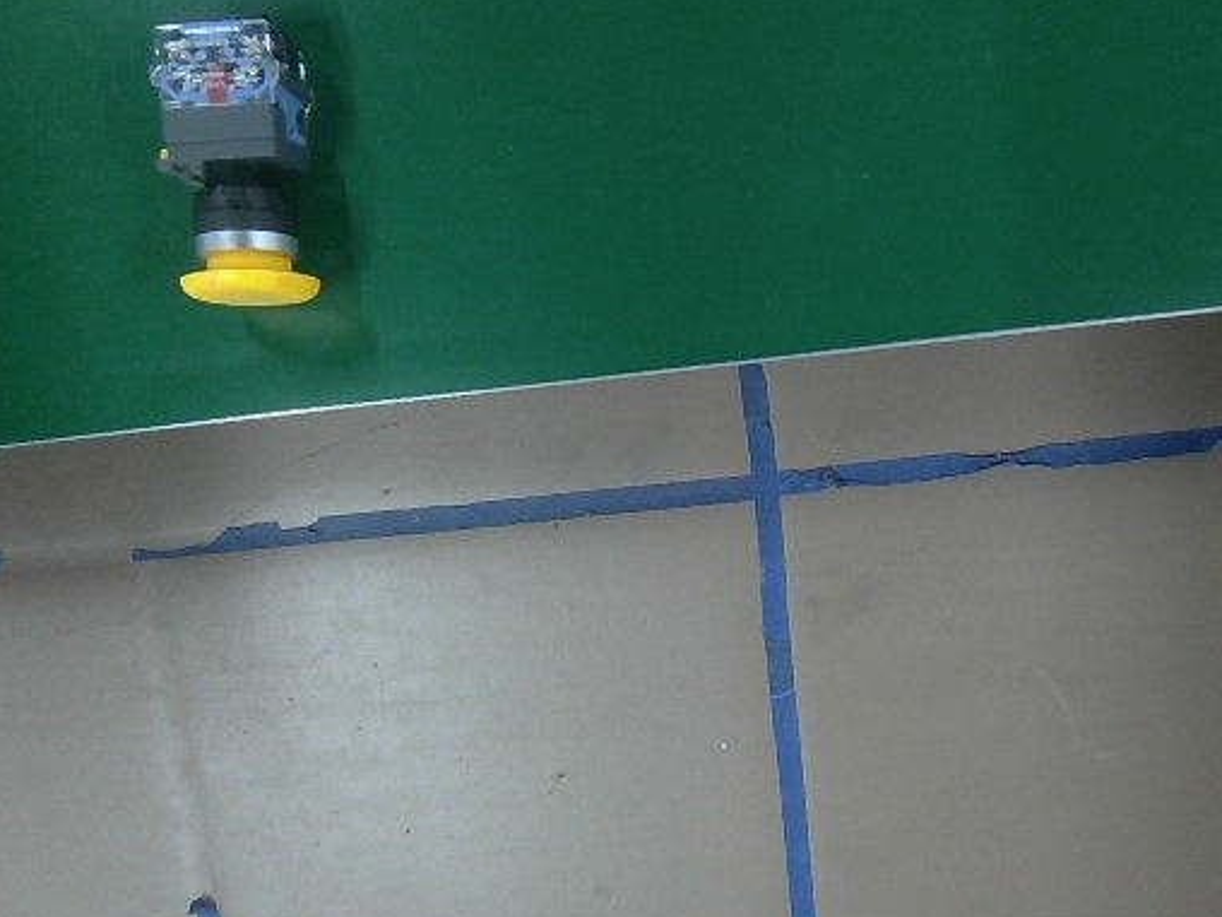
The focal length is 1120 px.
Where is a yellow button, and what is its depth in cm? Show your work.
Location: (244, 203)
Edges: (160, 169), (309, 159)
Size in pixels = sqrt((309 - 160)^2 + (169 - 159)^2) = 149 px
Actual size ≈ 4.4 cm
Distance = focal length * actual size / size in pixels = 1120 * 4.4 / 149 = 33.1 cm
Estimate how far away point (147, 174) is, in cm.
35.1
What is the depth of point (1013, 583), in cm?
44.5
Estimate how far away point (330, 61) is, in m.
0.345
